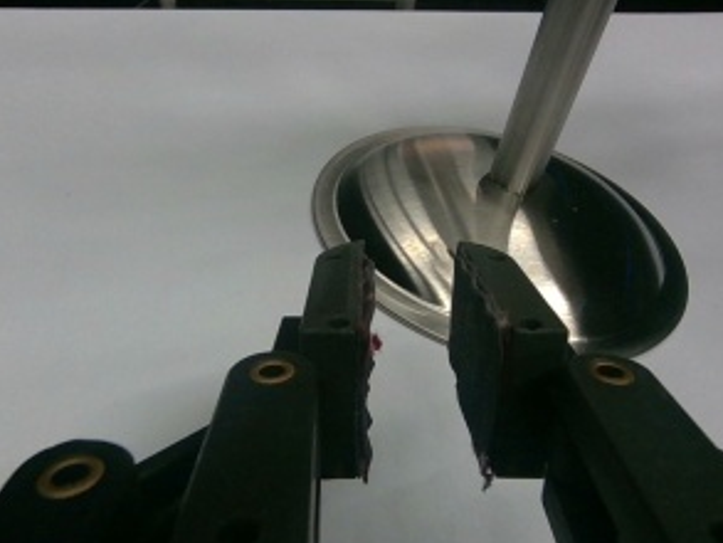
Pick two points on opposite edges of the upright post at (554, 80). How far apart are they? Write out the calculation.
Physical span ≈ 1.8 cm
Edge pixels: (525, 68), (578, 90)
Span in pixels = √((578 - 525)² + (90 - 68)²) = 57 px
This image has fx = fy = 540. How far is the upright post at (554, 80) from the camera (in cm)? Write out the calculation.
Distance = focal length × physical span / span in pixels = 540 × 1.8 / 57 = 17.1 cm
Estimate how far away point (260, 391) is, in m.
0.067
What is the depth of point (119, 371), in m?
0.141
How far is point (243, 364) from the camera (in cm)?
7.3
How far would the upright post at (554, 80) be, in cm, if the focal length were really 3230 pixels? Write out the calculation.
Distance = focal length × physical span / span in pixels = 3230 × 1.8 / 57 = 102.0 cm
